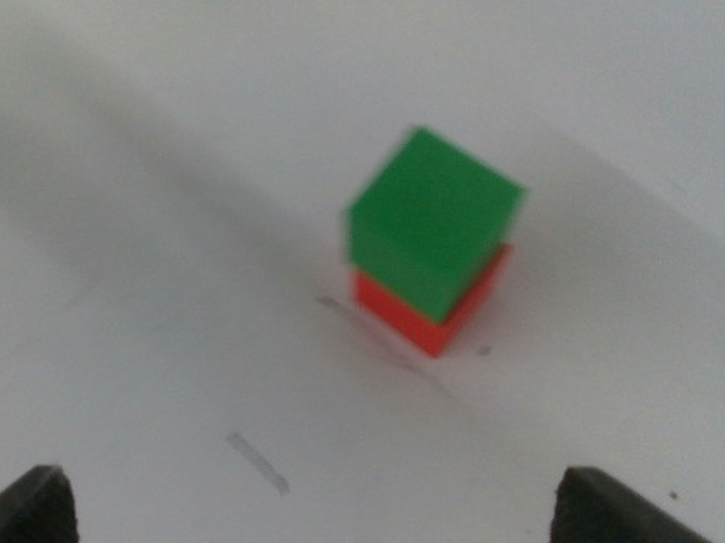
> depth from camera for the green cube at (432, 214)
Approx. 31.9 centimetres
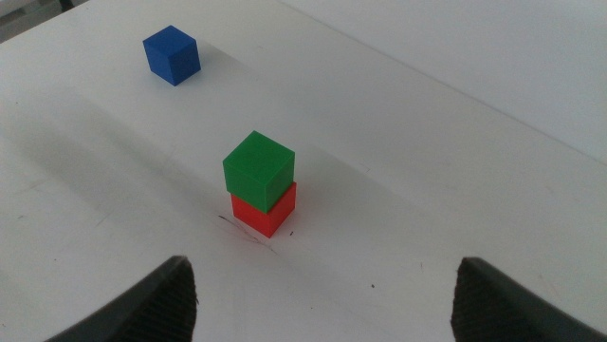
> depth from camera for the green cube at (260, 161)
Approx. 40.9 centimetres
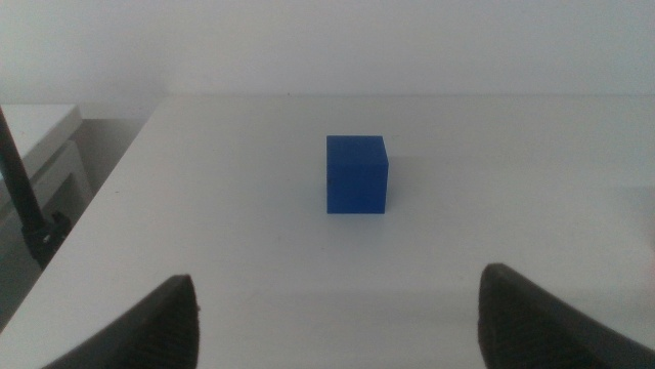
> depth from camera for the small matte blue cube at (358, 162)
Approx. 37.0 centimetres
